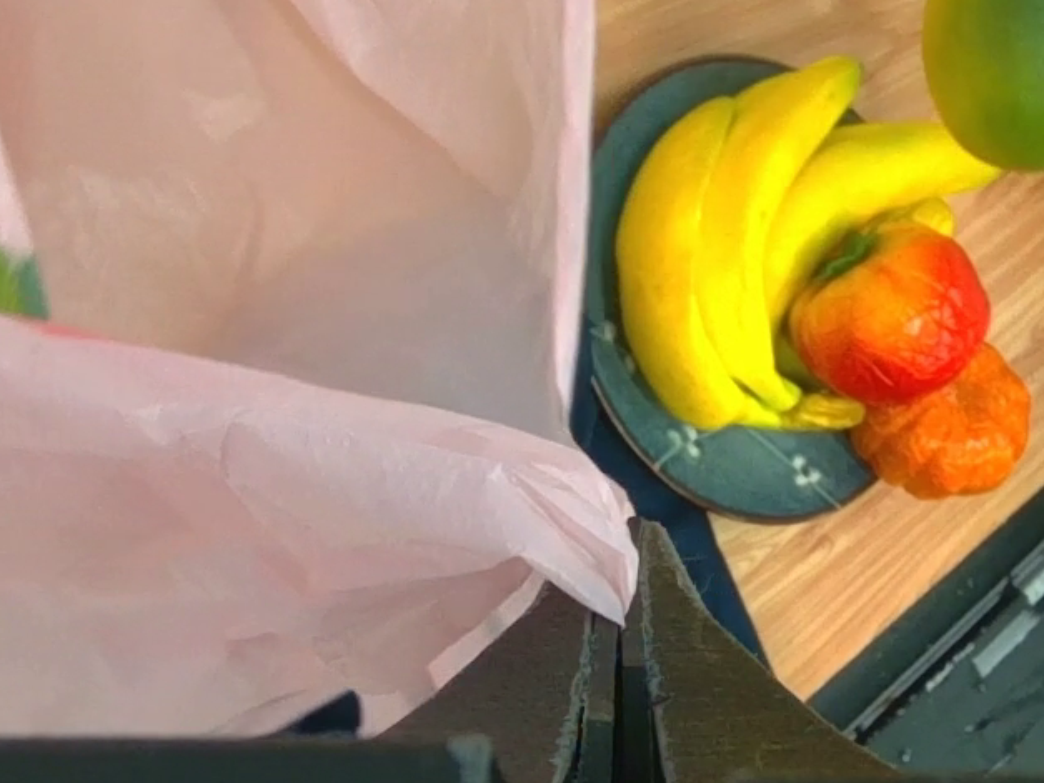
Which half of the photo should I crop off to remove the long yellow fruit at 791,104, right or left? Right
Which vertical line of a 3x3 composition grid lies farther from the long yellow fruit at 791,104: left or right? Left
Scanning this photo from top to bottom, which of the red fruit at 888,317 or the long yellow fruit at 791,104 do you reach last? The red fruit
